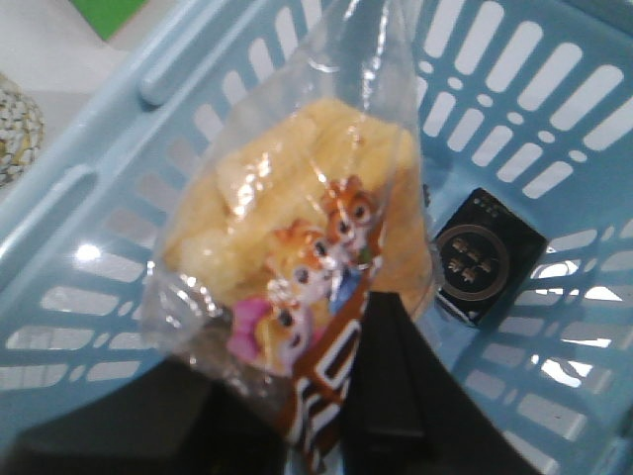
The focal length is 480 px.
Between the point at <559, 398> and the point at <164, 427>, which is further from where the shot was taken? -> The point at <559, 398>
distance camera the point at <31, 289>
Measure in millimetres. -> 188mm
Depth ordering question: the point at <537, 122> in front of the point at <352, 313> relative to the camera? -> No
Check whether the distance from the camera to the point at <230, 314> exceeds 200mm. -> No
How far is the point at <140, 135> from me, looking through this camera, in millimetres? -> 199mm
